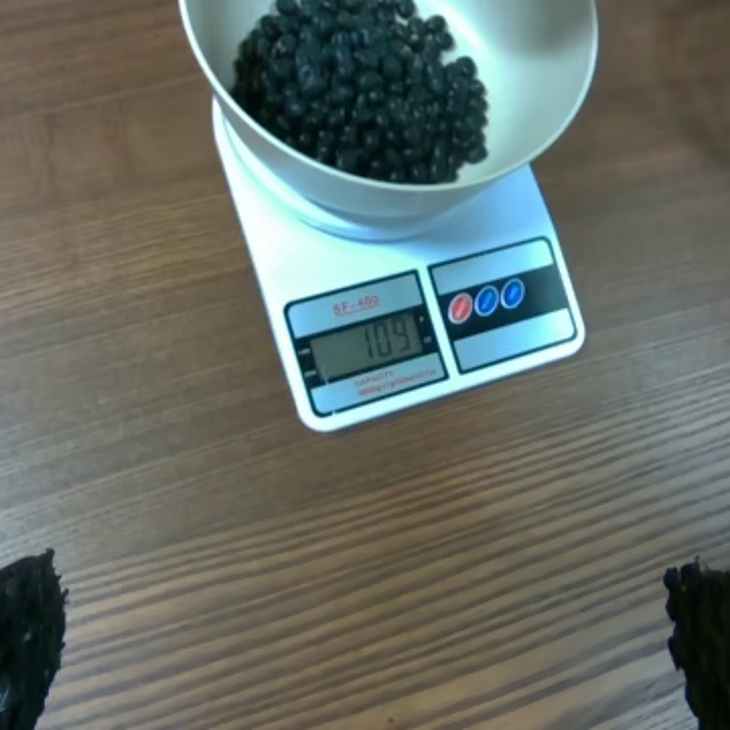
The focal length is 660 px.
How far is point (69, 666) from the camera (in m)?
0.279
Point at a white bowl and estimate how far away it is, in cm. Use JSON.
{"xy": [528, 39], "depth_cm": 30.7}
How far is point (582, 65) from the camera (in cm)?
26.8
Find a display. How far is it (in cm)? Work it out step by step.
Location: (378, 343)
Edge pixels: (317, 362), (416, 331)
Apparent size = √((416 − 317)² + (362 − 331)²) = 104 px
Real size ≈ 5.0 cm
Distance = focal length × real size ÷ apparent size = 660 × 5.0 ÷ 104 = 31.7 cm
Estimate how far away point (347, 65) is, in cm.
28.9
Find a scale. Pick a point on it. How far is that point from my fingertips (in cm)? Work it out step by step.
Where the fingertips would meet: at (377, 599), depth ≈ 9.5 cm
Scale: at (424, 305), depth ≈ 31.9 cm
Ahead = object depth − fingertip depth = 31.9 − 9.5 = 22.4 cm
Right of the fingertips ≈ 2.0 cm
Down from the fingertips ≈ -6.3 cm
Total distance = √(ahead² + right² + down²) = √(22.4² + 2.0² + (-6.3)²) = 23.4 cm
